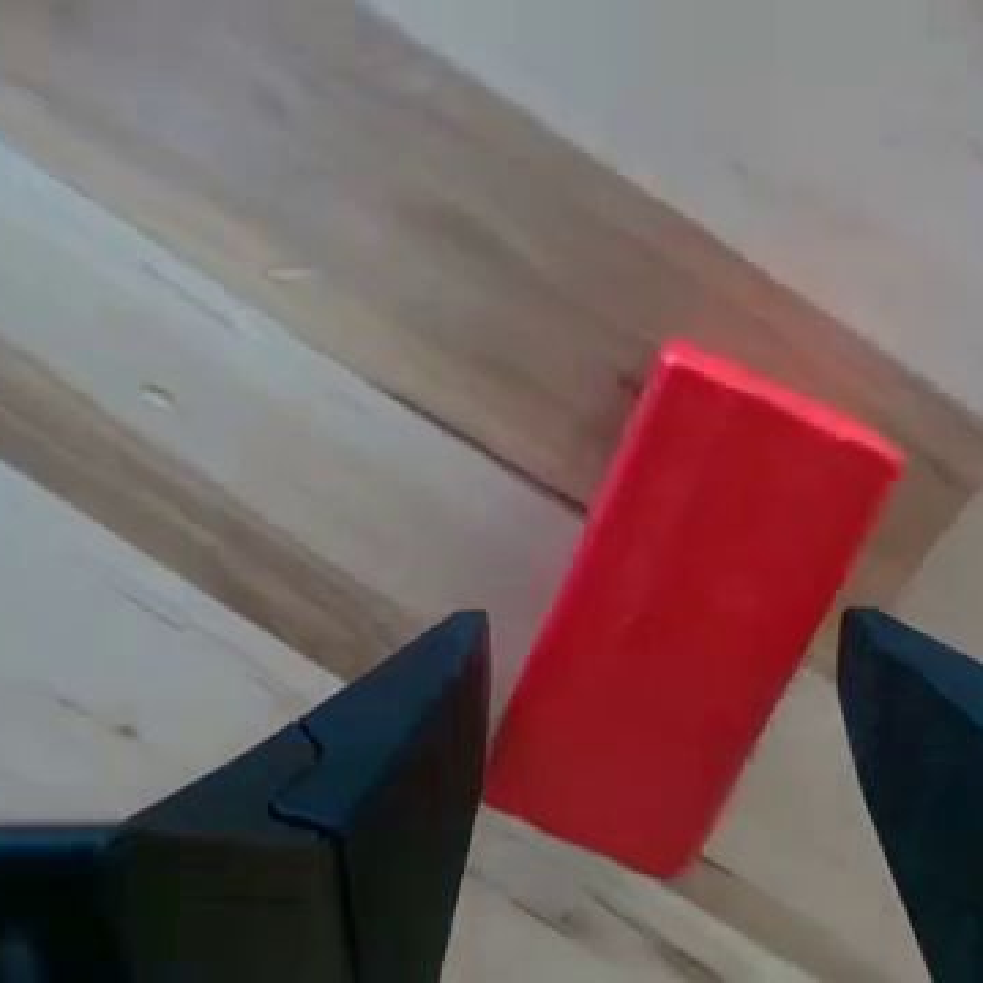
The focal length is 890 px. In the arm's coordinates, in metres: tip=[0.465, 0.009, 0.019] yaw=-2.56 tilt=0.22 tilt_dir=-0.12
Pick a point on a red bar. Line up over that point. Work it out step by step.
Red bar: pixel (697, 602)
Spot straight below the gripper: (675, 645)
Gap right in the image ≈ 0.003 m
Gap up in the image ≈ 0.008 m
Image right, in the arm's axes = (cos(yaw), sin(yaw)) = (cos(-2.56), sin(-2.56)) = (-0.836, -0.549)
Image up, in the arm's axes = (-sin(yaw), cos(yaw)) = (0.549, -0.836)
Move = gap right × image right + gap up × image up = 0.003 × (-0.836, -0.549) + 0.008 × (0.549, -0.836) = (0.002, -0.008) m
New position = tip + move = (0.465, 0.009) + (0.002, -0.008) = (0.467, 0.001) m
Distance to move = √(0.002² + (-0.008)²) = 0.008 m
Lined up already (within 0.02 m)? 0.008 < 0.02, so yes
